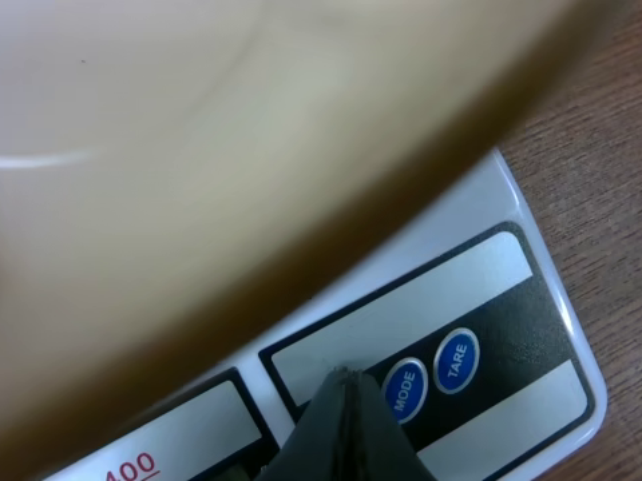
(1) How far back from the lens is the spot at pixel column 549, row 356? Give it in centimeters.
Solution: 10.3 centimeters
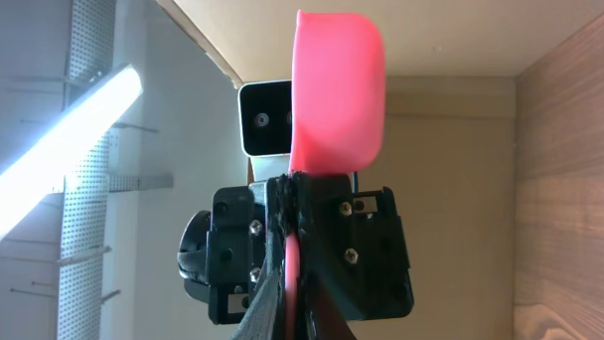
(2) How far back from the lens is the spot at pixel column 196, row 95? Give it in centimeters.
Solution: 224.2 centimeters
